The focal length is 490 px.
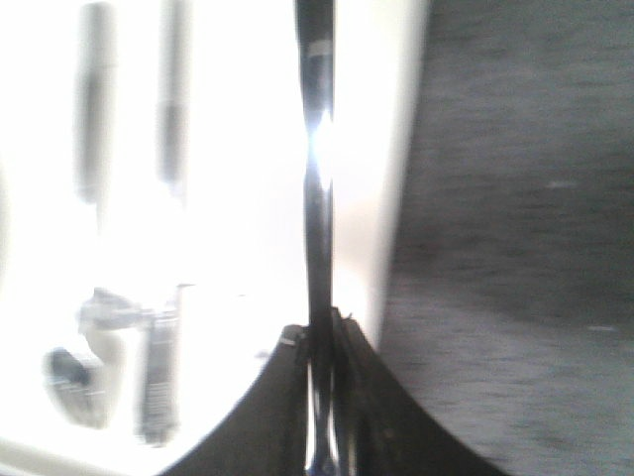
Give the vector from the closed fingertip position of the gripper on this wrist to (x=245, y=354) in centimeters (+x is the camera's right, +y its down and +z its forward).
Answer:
(-3.2, 2.2, 8.9)

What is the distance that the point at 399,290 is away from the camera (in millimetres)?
193

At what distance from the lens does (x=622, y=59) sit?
170 mm

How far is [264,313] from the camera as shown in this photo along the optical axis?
0.662 feet

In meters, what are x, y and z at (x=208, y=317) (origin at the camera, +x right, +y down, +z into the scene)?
(-0.044, 0.038, 0.206)

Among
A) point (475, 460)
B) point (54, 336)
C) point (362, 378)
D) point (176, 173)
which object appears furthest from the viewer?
point (54, 336)

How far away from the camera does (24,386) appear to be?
0.738 feet

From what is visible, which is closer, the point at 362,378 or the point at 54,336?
the point at 362,378

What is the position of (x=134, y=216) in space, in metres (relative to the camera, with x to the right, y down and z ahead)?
(-0.075, -0.004, 0.204)

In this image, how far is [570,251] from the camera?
181 mm

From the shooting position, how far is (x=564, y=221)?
180 mm

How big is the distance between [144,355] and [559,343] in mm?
169

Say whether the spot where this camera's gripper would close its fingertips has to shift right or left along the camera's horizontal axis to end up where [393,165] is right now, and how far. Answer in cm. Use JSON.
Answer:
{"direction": "right", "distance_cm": 2.7}

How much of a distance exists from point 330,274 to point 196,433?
0.11 metres

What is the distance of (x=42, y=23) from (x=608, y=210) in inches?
8.98

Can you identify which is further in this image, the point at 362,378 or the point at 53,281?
the point at 53,281

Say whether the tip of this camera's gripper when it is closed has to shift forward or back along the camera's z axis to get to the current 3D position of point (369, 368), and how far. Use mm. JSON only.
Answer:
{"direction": "back", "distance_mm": 27}

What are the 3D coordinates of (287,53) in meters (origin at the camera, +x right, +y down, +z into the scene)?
(-0.010, -0.065, 0.184)

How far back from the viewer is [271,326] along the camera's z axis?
0.663 feet

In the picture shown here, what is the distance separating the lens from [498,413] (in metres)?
0.20

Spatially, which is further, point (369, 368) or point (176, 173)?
point (176, 173)

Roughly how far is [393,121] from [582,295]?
0.10 meters

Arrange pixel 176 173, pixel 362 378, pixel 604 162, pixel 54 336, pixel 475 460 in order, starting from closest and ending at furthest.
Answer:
pixel 475 460 → pixel 362 378 → pixel 604 162 → pixel 176 173 → pixel 54 336

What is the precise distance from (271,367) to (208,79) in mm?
133

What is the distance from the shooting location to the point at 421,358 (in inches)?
7.72

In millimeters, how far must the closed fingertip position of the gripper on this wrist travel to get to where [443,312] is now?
89

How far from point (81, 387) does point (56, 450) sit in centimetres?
3.7
